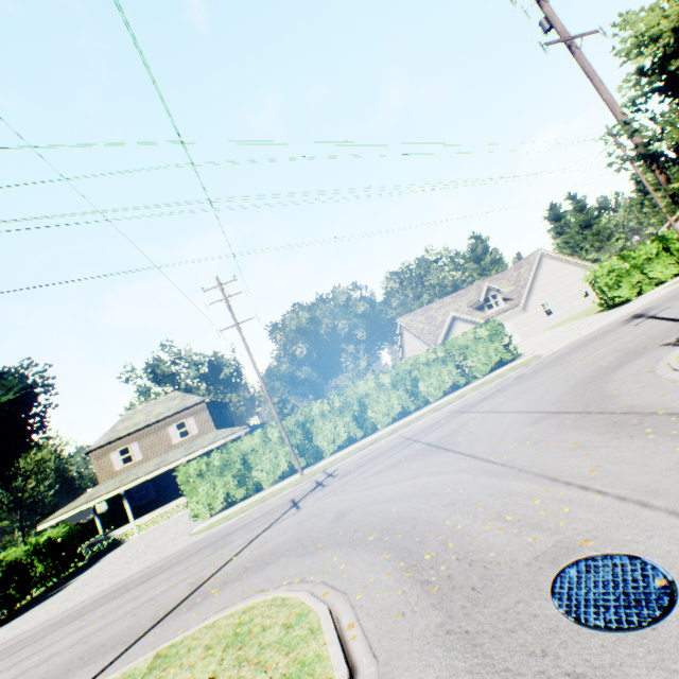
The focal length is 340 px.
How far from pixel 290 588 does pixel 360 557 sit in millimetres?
1550

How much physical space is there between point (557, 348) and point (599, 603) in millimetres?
19131

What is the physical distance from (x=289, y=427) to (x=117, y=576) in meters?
10.0

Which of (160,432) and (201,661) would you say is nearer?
(201,661)

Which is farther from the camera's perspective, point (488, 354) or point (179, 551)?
point (488, 354)

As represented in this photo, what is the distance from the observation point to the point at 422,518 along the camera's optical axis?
23.0ft

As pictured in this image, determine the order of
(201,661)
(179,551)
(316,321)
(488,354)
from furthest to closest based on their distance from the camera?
(316,321), (488,354), (179,551), (201,661)

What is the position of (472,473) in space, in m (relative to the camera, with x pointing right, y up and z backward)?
(3.15, -3.17, -8.03)

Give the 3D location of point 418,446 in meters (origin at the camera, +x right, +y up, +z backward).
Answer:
(3.01, -4.06, -12.94)

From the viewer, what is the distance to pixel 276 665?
464cm

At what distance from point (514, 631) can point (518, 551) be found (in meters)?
1.37

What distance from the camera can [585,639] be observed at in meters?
3.17

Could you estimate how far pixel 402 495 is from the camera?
8.73m

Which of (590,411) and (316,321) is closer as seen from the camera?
(590,411)

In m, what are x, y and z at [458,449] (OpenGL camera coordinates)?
(3.62, -3.33, -10.29)

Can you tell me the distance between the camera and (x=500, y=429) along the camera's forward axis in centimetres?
1030

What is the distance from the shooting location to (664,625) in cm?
297

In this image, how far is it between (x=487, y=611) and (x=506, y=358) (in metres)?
20.4

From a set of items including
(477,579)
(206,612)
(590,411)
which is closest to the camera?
(477,579)

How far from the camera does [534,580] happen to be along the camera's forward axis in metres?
4.13

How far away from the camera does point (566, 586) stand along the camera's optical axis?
3.84 m

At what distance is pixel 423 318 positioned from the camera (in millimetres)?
36688

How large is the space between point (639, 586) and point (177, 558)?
1495 cm
